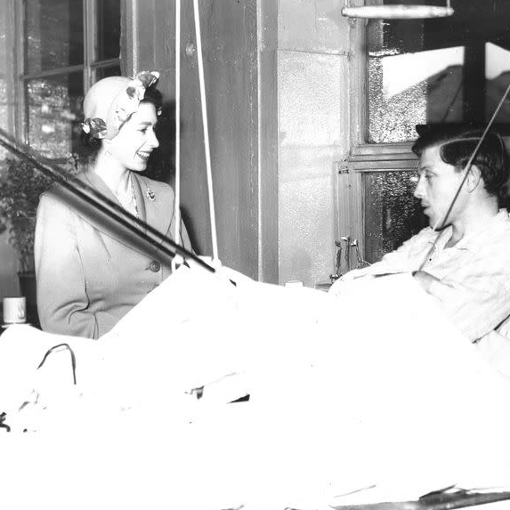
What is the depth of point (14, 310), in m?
5.004
